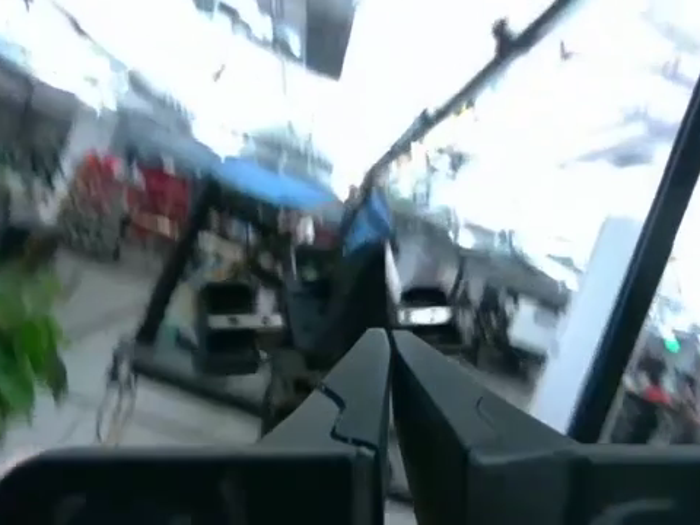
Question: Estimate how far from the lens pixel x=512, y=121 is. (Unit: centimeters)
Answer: Somewhere near 321.5cm.

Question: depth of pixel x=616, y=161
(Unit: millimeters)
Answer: About 3145mm.

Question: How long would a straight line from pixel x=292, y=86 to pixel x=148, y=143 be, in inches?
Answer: Estimated: 45.5in.

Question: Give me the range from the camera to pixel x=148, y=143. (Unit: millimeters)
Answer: It's roughly 3496mm from the lens.

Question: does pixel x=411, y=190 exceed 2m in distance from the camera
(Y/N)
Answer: Y.

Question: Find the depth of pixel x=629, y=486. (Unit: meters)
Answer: I'd say 0.035m.

